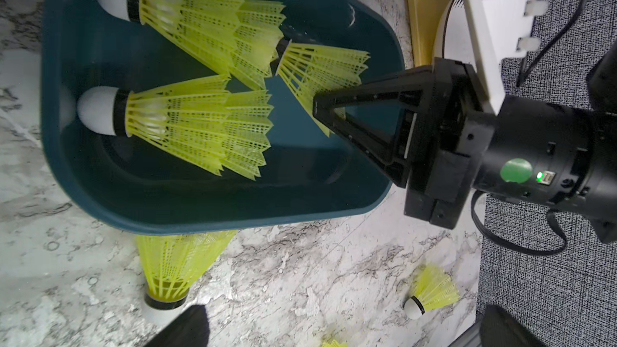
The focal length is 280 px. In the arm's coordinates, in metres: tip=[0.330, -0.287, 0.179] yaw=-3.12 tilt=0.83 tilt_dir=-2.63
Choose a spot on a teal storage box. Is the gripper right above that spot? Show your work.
Teal storage box: pixel (130, 184)
Where the gripper would land: (217, 232)
Offset right in the image ≈ -0.035 m
Offset up in the image ≈ 0.027 m
Image right, in the arm's axes = (cos(yaw), sin(yaw)) = (cos(-3.12), sin(-3.12)) = (-1.000, -0.022)
Image up, in the arm's axes = (-sin(yaw), cos(yaw)) = (0.022, -1.000)
Move = offset right * image right + offset up * image up = -0.035 * (-1.000, -0.022) + 0.027 * (0.022, -1.000) = (0.036, -0.026) m
Target = tip + move = (0.330, -0.287) + (0.036, -0.026) = (0.366, -0.313) m
Length of the move = sqrt(0.036^2 + (-0.026)^2) = 0.044 m
Lined up (within 0.02 m)? 0.044 >= 0.02, so no
